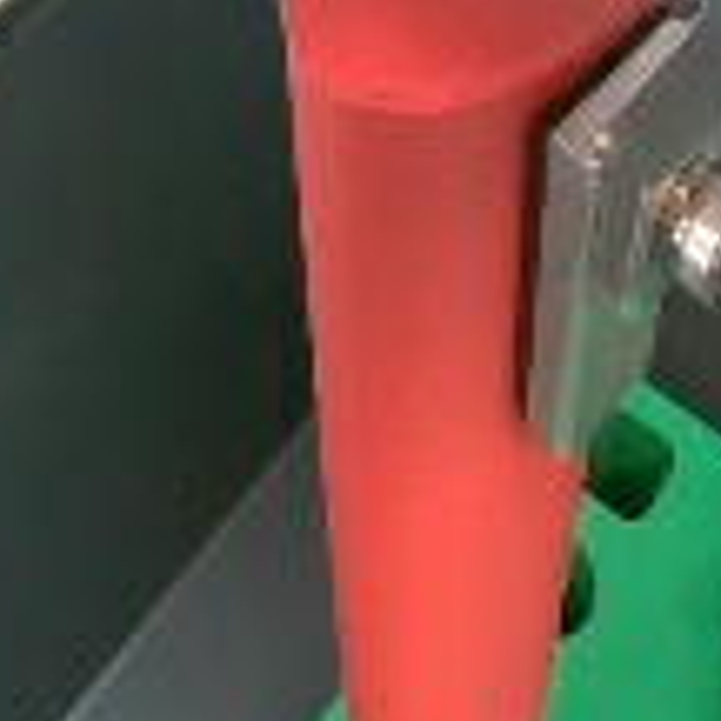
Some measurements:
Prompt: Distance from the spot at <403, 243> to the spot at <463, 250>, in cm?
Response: 0.7 cm

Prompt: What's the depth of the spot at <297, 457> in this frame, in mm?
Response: 379 mm

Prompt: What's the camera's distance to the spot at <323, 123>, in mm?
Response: 121 mm

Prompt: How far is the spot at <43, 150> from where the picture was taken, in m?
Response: 0.290 m

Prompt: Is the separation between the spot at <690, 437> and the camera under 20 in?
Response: yes

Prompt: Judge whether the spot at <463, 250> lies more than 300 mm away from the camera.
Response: no

